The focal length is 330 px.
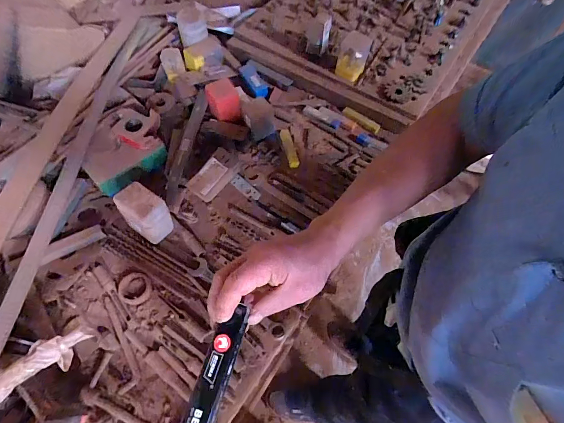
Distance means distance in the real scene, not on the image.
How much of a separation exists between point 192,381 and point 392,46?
0.845 metres

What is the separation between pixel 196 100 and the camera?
0.750m

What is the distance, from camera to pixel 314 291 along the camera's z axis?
338 mm

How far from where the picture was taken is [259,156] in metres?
0.735

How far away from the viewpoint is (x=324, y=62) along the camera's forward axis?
0.799 m

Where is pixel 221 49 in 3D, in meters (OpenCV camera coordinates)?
(-0.155, -0.415, 0.854)

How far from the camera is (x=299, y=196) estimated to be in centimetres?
68.4

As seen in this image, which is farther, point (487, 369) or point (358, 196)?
point (358, 196)

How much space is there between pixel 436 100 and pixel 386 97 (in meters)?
0.144

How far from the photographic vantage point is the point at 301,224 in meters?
0.651

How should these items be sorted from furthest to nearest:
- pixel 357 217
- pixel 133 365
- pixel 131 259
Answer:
pixel 131 259 → pixel 133 365 → pixel 357 217

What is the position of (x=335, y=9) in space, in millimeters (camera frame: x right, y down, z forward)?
(142, -535, 886)

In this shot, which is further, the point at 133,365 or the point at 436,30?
the point at 436,30

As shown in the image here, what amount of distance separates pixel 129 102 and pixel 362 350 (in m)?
1.107

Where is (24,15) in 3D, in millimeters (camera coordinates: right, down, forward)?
(-581, -442, 754)

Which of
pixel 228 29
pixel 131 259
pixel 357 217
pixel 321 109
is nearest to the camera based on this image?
pixel 357 217

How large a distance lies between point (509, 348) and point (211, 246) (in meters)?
0.496

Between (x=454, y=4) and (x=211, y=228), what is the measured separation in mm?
874

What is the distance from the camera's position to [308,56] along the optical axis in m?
0.795

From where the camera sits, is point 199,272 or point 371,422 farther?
point 371,422

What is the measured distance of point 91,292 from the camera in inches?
23.14

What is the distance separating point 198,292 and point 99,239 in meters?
0.212

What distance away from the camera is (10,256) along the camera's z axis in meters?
0.575
